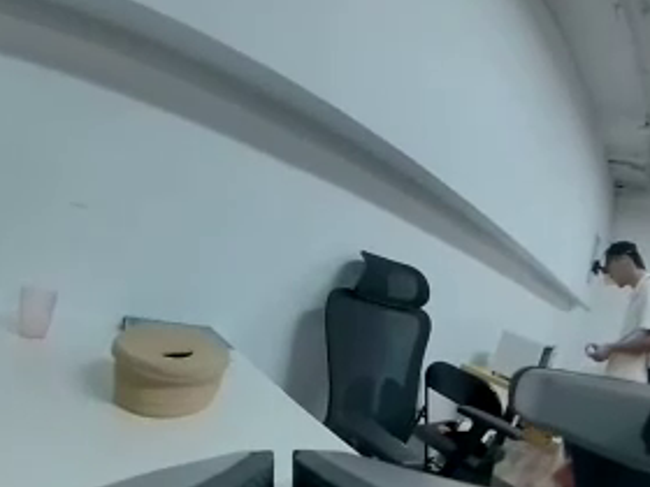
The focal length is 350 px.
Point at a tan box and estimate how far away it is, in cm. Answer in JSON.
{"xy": [170, 374], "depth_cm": 51.7}
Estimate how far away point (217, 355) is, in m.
0.628
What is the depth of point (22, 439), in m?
0.359
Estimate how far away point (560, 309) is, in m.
3.012
